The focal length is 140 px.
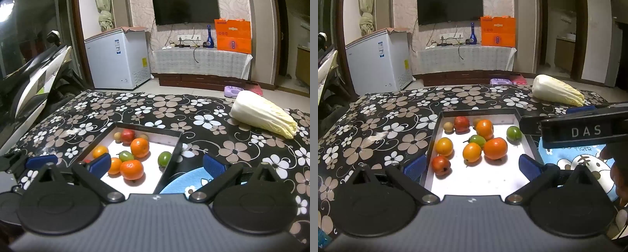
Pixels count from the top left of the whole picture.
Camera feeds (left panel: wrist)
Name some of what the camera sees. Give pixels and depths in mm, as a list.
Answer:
- cabbage [263, 116]: 279 mm
- flowered table [174, 108]: 455 mm
- shallow box [175, 153]: 249 mm
- blue plate [180, 182]: 200 mm

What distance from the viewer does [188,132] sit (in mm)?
342

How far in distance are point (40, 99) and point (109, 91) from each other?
50.34 inches

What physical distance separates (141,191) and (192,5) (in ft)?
6.93

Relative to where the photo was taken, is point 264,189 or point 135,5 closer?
point 264,189

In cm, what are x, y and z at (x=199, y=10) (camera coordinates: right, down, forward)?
(55.5, -144.4, 145.8)

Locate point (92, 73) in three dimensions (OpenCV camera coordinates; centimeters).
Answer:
(-104.0, -73.8, 206.9)

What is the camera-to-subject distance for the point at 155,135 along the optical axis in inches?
12.30

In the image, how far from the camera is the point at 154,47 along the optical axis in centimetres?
207.2

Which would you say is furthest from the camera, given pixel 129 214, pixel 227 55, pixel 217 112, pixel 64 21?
pixel 64 21

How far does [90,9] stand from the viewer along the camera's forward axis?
65.33 inches

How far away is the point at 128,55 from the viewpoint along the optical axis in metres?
1.69

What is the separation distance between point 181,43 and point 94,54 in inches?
51.42

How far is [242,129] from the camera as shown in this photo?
12.70 inches

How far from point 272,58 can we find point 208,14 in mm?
1051

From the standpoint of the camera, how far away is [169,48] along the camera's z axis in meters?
1.67

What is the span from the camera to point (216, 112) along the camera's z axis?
408 millimetres

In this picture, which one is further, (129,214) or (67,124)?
(67,124)
